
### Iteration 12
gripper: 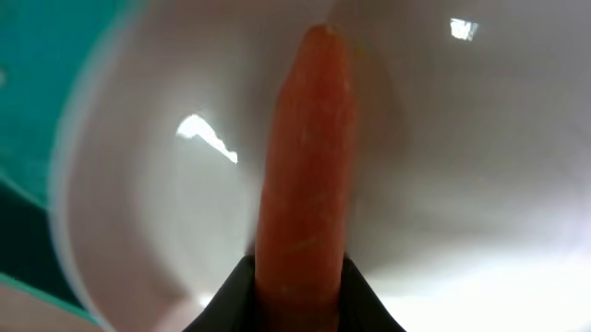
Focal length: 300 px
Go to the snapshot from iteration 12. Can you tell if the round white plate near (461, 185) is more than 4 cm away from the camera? Yes.

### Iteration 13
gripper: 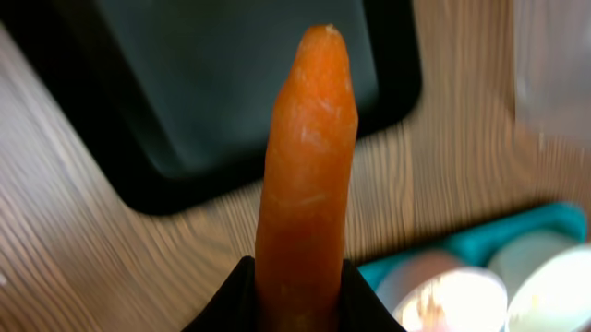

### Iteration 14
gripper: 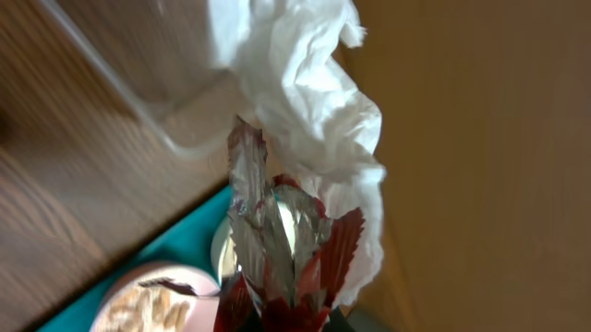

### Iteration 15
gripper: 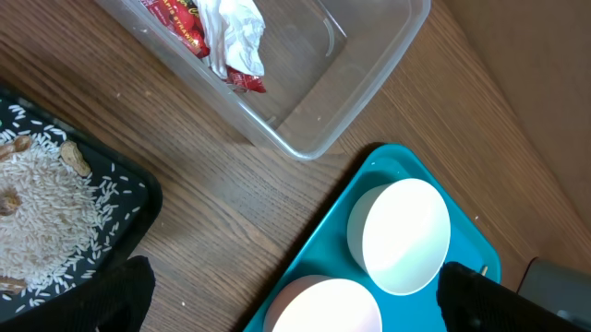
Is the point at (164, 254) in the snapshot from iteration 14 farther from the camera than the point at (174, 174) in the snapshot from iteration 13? Yes.
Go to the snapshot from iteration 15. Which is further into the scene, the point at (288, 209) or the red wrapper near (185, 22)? point at (288, 209)
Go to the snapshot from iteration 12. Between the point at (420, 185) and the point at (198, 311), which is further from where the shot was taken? point at (198, 311)
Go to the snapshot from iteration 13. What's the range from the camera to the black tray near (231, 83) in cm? 19.3
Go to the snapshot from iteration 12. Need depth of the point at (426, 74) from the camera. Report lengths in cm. 6.4
